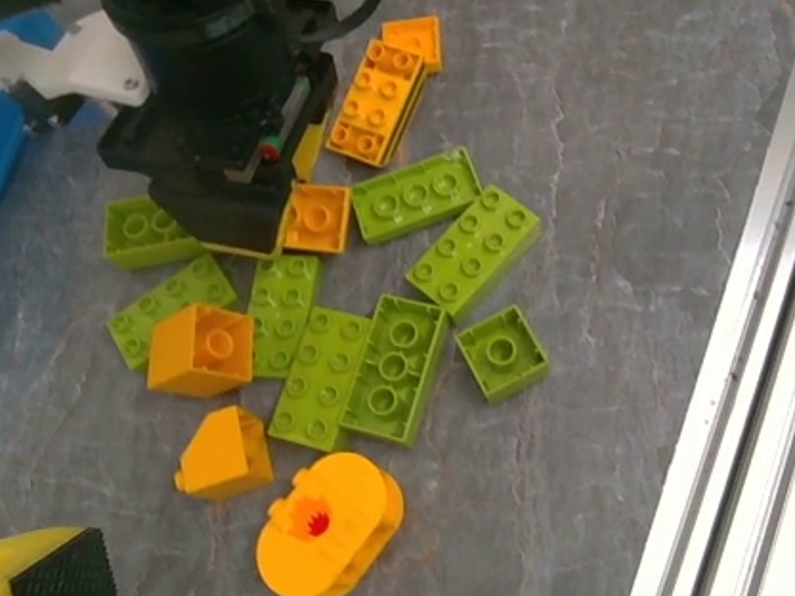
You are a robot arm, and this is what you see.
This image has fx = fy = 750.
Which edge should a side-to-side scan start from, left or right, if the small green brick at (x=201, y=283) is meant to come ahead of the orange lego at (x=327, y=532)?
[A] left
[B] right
A
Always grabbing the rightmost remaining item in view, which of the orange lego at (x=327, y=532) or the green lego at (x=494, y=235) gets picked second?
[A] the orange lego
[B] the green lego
A
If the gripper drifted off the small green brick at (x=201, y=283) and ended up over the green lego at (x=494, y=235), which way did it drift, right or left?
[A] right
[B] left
A
